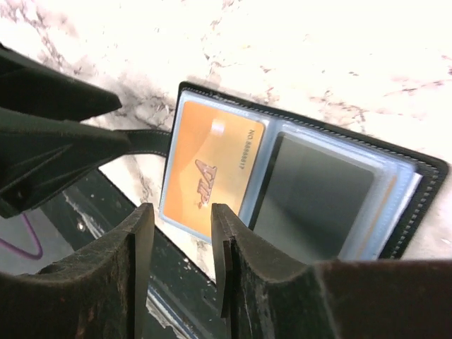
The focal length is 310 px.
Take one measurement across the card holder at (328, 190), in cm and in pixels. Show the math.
Real size ≈ 14.6 cm
Edges: (169, 153), (417, 226)
Size in pixels = √((417 − 169)² + (226 − 153)²) = 259 px
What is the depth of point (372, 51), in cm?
14.5
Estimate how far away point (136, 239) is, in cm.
10.3
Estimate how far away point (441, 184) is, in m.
0.138
